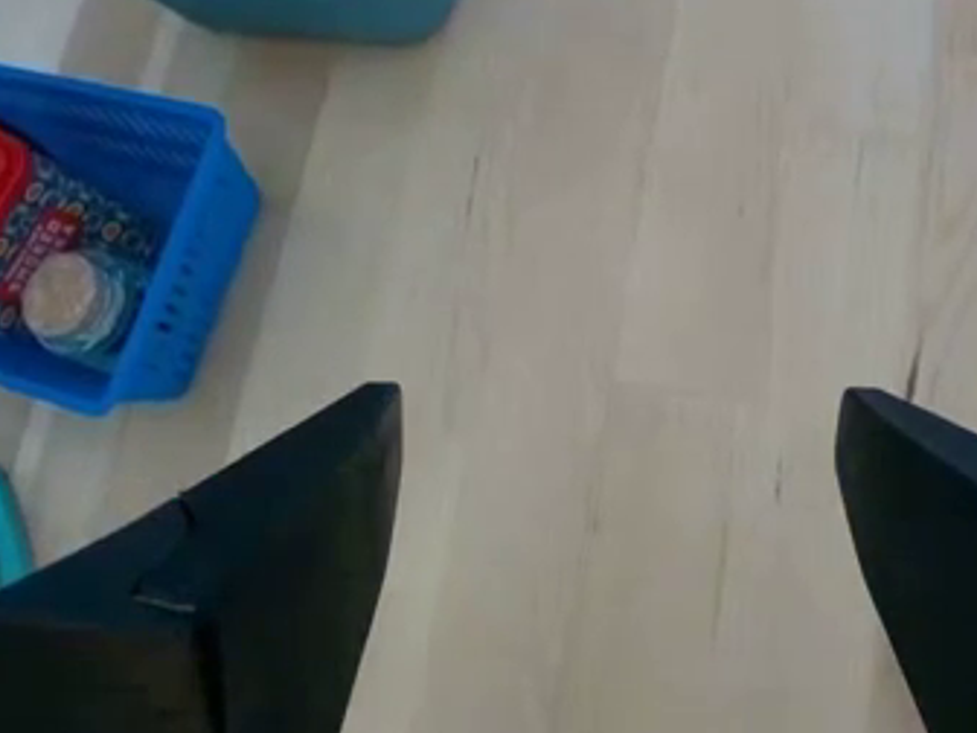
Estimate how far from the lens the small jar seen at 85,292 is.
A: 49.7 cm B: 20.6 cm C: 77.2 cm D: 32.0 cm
D: 32.0 cm
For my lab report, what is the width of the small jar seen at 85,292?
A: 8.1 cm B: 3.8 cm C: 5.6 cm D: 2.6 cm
B: 3.8 cm
